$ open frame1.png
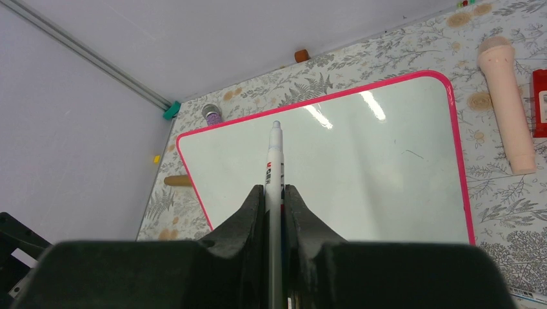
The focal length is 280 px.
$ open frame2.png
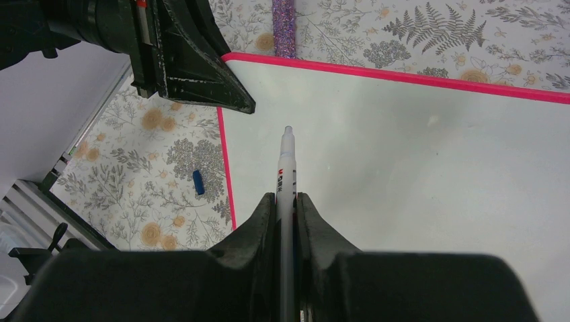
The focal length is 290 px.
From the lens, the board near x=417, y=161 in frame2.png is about 24.2 cm away.
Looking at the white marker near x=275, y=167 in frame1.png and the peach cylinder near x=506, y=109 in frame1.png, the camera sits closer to the white marker.
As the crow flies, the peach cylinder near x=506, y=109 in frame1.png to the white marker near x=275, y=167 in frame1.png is 44.0 cm.
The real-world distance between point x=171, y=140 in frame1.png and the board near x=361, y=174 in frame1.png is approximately 76.1 cm.
